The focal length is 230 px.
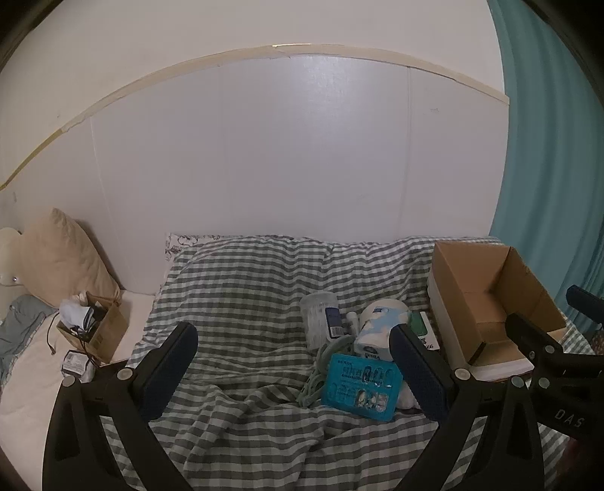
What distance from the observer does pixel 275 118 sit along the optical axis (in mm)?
396

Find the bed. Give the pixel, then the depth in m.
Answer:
(242, 287), 0.393 m

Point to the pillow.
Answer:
[63,256]

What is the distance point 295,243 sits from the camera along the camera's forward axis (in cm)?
49.4

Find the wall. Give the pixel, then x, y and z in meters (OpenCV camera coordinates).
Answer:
(263, 151), at (-0.061, -0.214, 0.434)

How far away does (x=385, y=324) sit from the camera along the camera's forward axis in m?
0.251

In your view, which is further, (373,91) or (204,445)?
(373,91)

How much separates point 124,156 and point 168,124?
153mm

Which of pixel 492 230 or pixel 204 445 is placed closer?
pixel 204 445

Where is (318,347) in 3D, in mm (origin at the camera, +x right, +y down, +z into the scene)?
(35, 130, 320)

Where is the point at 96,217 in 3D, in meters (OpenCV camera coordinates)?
(-0.600, -0.122, 0.507)

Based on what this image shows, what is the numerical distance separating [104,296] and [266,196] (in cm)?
56.9

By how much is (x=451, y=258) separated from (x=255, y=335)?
358 millimetres

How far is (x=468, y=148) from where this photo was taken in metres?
0.389

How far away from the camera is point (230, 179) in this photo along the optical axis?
0.465 m

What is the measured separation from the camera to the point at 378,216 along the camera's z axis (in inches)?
19.71

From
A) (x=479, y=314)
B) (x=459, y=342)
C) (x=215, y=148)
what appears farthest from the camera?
(x=215, y=148)

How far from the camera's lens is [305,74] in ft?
1.128

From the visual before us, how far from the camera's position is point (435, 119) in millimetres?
368

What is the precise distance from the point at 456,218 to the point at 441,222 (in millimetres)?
52
